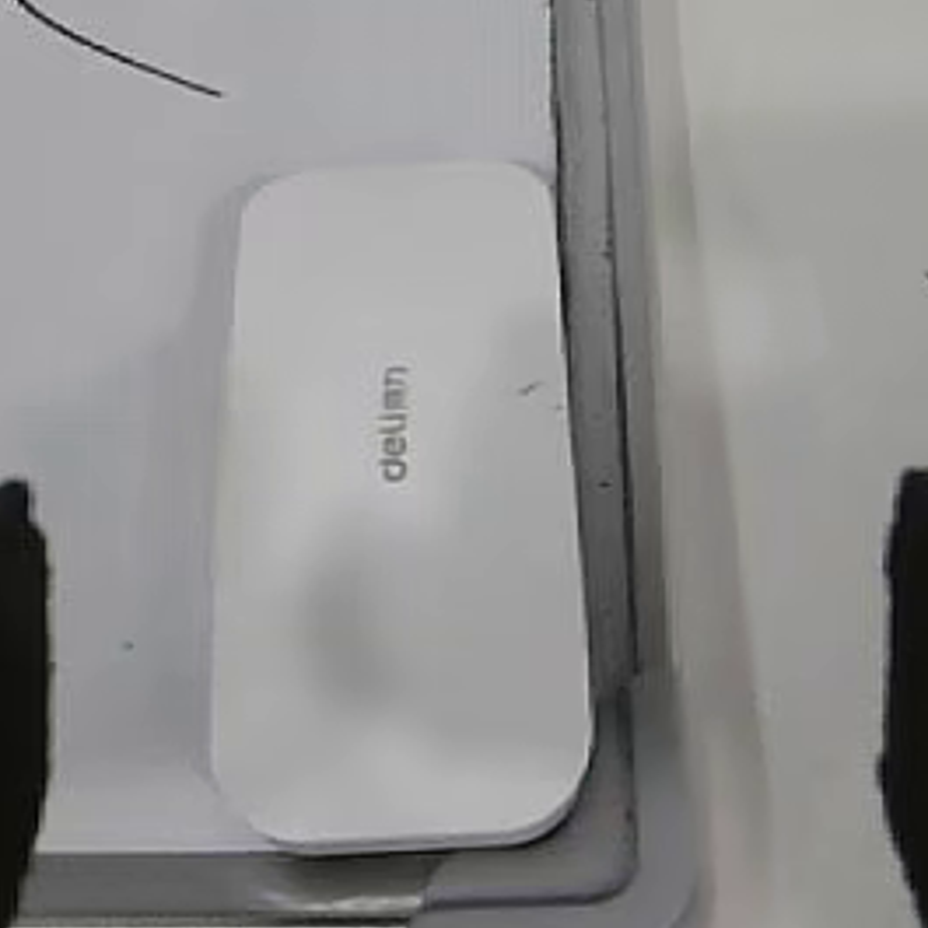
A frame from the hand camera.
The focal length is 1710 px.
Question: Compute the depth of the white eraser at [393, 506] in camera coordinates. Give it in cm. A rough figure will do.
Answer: 28 cm

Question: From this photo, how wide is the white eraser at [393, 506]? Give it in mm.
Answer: 58 mm

